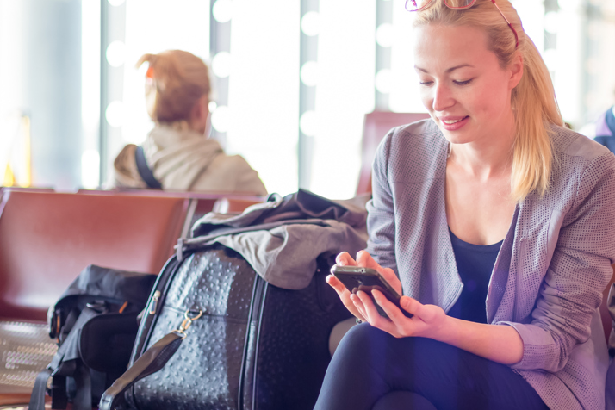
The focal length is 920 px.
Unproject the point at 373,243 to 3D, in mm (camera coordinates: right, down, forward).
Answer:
(140, 81, 1940)

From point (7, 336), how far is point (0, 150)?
344 cm

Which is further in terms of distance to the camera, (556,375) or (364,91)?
(364,91)

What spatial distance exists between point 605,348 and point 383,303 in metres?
0.58

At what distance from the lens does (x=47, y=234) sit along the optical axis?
2.63m

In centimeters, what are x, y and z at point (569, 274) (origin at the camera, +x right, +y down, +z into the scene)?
(49, 13, 168)

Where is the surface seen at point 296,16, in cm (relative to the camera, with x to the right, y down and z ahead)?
(-8, -149, 730)

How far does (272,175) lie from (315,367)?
5.35m

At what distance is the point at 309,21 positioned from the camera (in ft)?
24.3

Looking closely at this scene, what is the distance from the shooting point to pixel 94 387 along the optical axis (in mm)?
2075

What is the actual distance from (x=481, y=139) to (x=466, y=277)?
28 centimetres

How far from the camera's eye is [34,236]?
264cm

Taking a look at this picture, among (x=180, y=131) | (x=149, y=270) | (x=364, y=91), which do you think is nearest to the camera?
(x=149, y=270)

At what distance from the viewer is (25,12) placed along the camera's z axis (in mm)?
5930

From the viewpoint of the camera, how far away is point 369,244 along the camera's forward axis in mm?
1951

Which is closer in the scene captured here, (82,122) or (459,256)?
(459,256)

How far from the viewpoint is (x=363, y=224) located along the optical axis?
2.26m

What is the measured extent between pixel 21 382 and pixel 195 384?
87cm

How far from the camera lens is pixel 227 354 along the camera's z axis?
1.85 meters

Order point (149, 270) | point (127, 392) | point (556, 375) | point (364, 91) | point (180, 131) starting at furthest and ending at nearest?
point (364, 91), point (180, 131), point (149, 270), point (127, 392), point (556, 375)

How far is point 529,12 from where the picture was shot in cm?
984

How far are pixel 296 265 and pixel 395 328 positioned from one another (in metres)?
0.43

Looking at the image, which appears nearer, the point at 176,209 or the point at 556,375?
the point at 556,375
